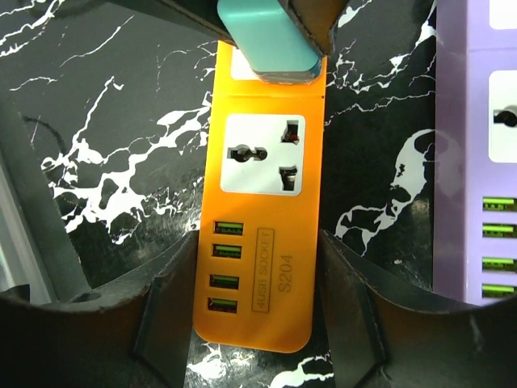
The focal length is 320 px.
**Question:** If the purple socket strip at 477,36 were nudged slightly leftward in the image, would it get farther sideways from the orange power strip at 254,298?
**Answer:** No.

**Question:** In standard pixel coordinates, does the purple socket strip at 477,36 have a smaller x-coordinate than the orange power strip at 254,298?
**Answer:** No.

